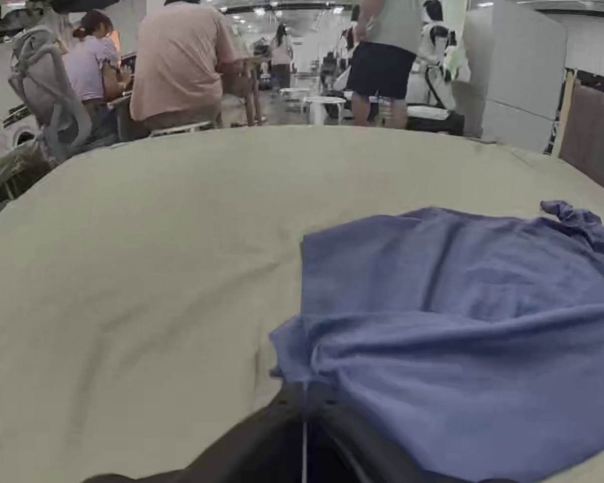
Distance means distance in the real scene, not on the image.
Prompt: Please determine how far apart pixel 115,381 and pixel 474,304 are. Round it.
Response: roughly 30 cm

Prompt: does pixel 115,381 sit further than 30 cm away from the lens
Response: no

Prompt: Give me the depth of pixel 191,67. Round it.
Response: roughly 97 cm

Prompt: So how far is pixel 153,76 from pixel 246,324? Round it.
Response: roughly 119 cm

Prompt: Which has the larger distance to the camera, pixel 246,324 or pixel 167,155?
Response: pixel 167,155

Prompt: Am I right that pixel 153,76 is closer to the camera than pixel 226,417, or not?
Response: no

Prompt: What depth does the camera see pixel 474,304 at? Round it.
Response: roughly 22 cm

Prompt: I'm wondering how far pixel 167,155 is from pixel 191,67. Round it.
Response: roughly 62 cm

